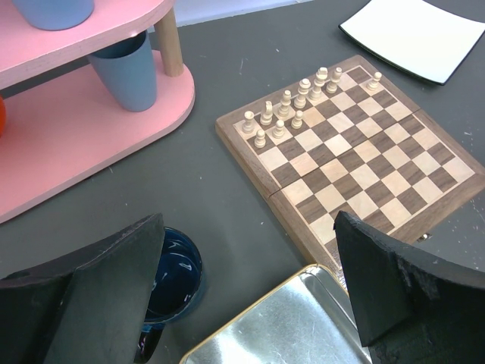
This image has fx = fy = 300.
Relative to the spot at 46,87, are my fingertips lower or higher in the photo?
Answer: In the photo, the fingertips appear lower than the spot at 46,87.
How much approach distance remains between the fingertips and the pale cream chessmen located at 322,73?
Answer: About 30.6cm.
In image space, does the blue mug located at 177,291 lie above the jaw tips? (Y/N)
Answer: N.
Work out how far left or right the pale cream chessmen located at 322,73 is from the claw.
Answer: Should be 10.4cm to the right.
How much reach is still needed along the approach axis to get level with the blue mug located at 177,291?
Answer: Looks like 4.3cm.
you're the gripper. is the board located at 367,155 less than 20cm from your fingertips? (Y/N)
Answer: N
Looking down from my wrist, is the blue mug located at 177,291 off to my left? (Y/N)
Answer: Y
